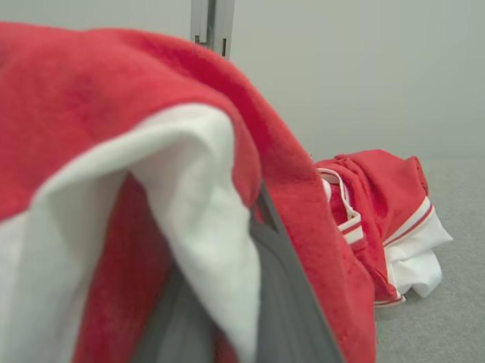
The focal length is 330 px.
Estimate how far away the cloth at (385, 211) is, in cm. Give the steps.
Real span ≈ 14.2 cm
Edges: (361, 152), (421, 296)
Span in the image = √((421 - 361)² + (296 - 152)²) = 156 px
Distance = focal length · real span / span in the image = 330 · 14.2 / 156 = 30.0 cm
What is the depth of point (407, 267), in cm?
27.8
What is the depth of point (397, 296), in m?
0.251
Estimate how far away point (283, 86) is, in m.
0.748
